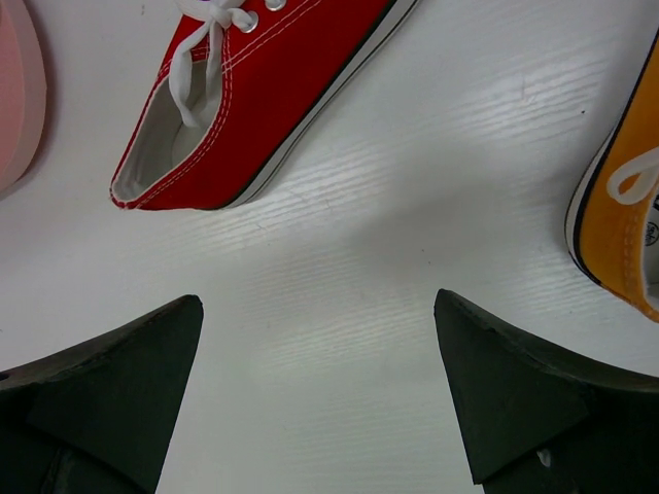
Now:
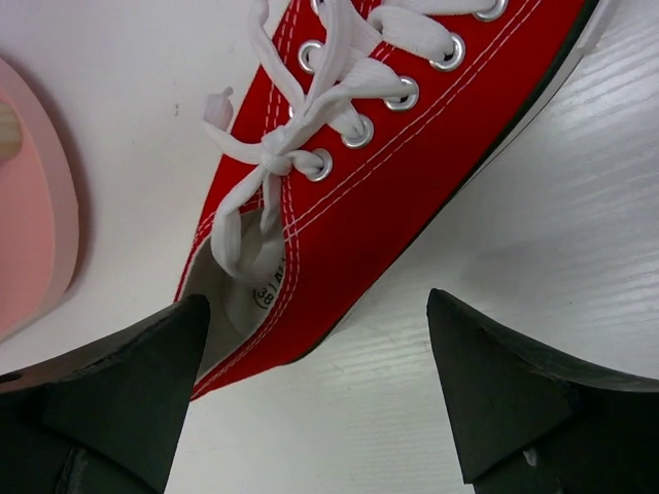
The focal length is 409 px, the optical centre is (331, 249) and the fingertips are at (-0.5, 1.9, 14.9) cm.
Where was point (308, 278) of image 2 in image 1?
[238, 112]
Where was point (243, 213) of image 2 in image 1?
[194, 61]
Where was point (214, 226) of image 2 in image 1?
[172, 65]
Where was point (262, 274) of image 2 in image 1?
[206, 120]
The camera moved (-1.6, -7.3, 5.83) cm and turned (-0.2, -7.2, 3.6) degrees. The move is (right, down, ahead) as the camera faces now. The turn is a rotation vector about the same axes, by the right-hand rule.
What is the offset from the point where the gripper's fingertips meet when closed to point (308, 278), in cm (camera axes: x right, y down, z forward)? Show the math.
Same point in image 1: (238, 112)
Lens distortion: small
Corrected for the turn = (238, 112) rotated by (0.2, 7.2, -3.6) degrees = (282, 118)
Parallax in y = 118 - 278 = -160 px
Pixels from centre = 118 - 249 = -131 px
Depth = (focal length · move down - pixels from centre · move ahead) / parallax = (409 · (-7.3) - (-131) · 5.83) / (-160) = (-2985.7 - (-763.73)) / (-160) = -2221.97 / (-160) = 13.9 cm
Right of the camera = (x - centre x) · depth / focal length = (308 - 331) · 13.9 / 409 = -0.8 cm
Down from the camera = (y - centre y) · depth / focal length = (278 - 249) · 13.9 / 409 = 1.0 cm
Offset = (right, down, depth) - fingertips = (-0.8, 1.0, 13.9) - (-0.5, 1.9, 14.9) = (-0.3, -0.9, -1.0) cm
Between the fingers? maybe
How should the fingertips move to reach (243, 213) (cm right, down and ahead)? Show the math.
Same point in image 1: (194, 61)
Lens distortion: small
Corrected for the turn = (194, 61) rotated by (0.2, 7.2, -3.6) degrees = (238, 73)
Parallax in y = 73 - 213 = -140 px
Pixels from centre = 73 - 249 = -176 px
Depth = (focal length · move down - pixels from centre · move ahead) / parallax = (409 · (-7.3) - (-176) · 5.83) / (-140) = (-2985.7 - (-1026.08)) / (-140) = -1959.62 / (-140) = 14.0 cm
Right of the camera = (x - centre x) · depth / focal length = (243 - 331) · 14.0 / 409 = -3.0 cm
Down from the camera = (y - centre y) · depth / focal length = (213 - 249) · 14.0 / 409 = -1.2 cm
Offset = (right, down, depth) - fingertips = (-3.0, -1.2, 14.0) - (-0.5, 1.9, 14.9) = (-2.5, -3.1, -0.9) cm
Between the fingers? no
